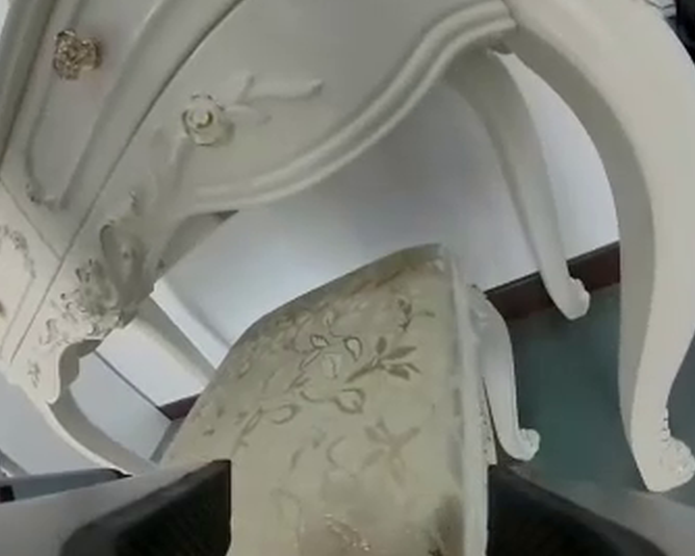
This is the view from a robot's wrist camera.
(1) From where this photo was taken, how far away is the point at (x=65, y=344)? Reply in plain English.
Solution: It's 31.6cm away.
(2) Estimate the camera's range to the point at (x=354, y=221). Reply in plain English.
Solution: 64.6cm or so.
(3) Is the separation between the point at (x=525, y=253) and the camera under 81cm? (yes/no)
Solution: yes
(4) Tell me how far into the scene the point at (x=105, y=257) sits, measured from the camera. Reply in plain English.
Solution: Looks like 22.9cm.
(5) how far away is the point at (x=155, y=113) from the point at (x=242, y=319)
Reply in plain English.
Solution: The distance is about 77.1cm.
(6) Give the depth of the point at (x=155, y=113) relative to the camera. Reply in plain English.
Solution: 15.6cm.
